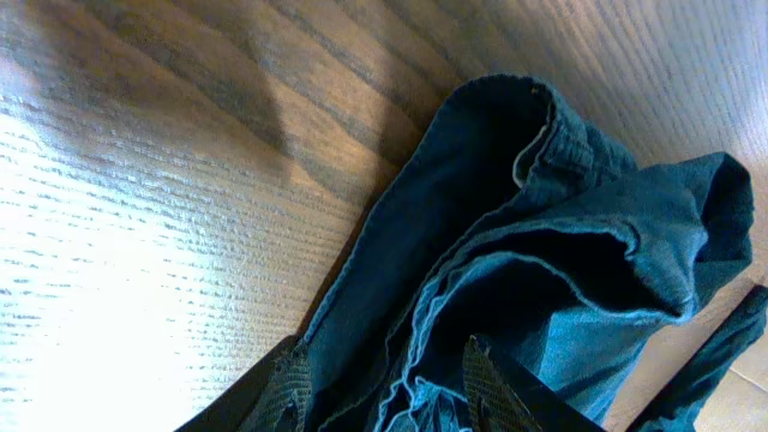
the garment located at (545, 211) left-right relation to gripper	right
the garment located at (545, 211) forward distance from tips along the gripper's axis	43 millimetres
